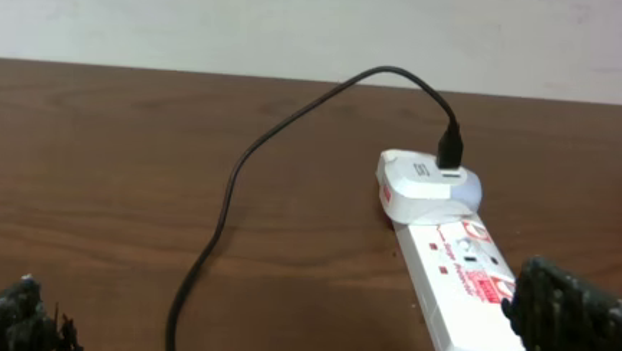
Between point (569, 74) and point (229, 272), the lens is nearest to point (229, 272).
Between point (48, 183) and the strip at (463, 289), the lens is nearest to the strip at (463, 289).
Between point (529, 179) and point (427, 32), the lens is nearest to point (529, 179).
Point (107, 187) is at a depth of 38.5 cm.
